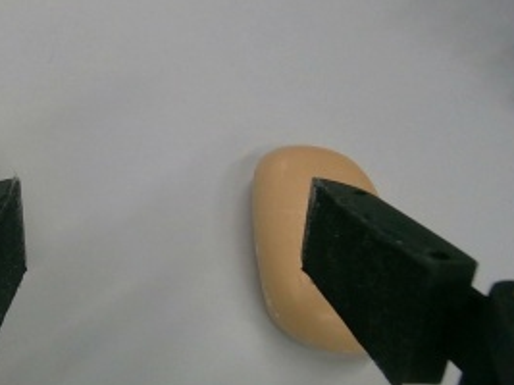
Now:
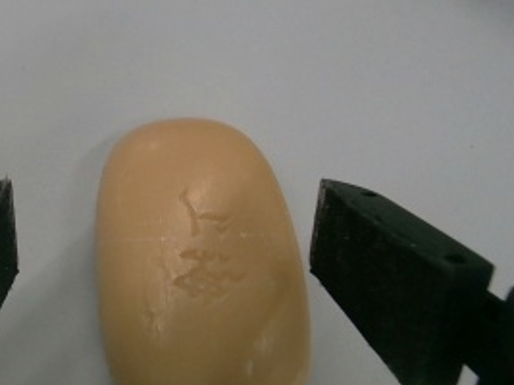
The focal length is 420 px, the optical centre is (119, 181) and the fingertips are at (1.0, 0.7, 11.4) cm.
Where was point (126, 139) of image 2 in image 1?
[269, 154]
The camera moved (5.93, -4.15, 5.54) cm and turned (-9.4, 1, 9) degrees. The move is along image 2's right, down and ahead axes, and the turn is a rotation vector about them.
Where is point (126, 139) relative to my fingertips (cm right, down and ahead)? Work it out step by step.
Same point in image 1: (269, 154)
Lens distortion: small
Without the rotation = (269, 154) rotated by (9.4, -1, -9) degrees = (253, 61)
Disparity in x = 253 - 126 = 127 px
Pixels from centre = 253 - 119 = 134 px
Depth = (focal length * move right - pixels from centre * move ahead) / disparity = (420 * 5.93 - 134 * 5.54) / 127 = (2490.6 - 742.36) / 127 = 1748.24 / 127 = 13.8 cm
Right of the camera = (x - centre x) * depth / focal length = (126 - 119) * 13.8 / 420 = 0.2 cm
Down from the camera = (y - centre y) * depth / focal length = (139 - 181) * 13.8 / 420 = -1.4 cm
Offset = (right, down, depth) - fingertips = (0.2, -1.4, 13.8) - (1.0, 0.7, 11.4) = (-0.8, -2.1, 2.4) cm
Between the fingers? no
